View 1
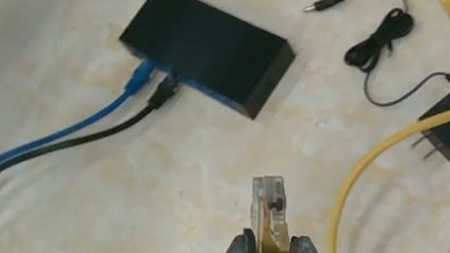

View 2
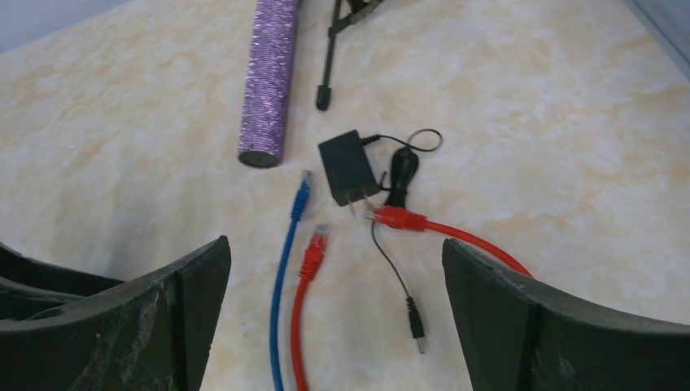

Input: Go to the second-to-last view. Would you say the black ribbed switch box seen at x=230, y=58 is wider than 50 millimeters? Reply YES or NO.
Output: YES
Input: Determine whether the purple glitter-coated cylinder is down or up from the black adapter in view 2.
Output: up
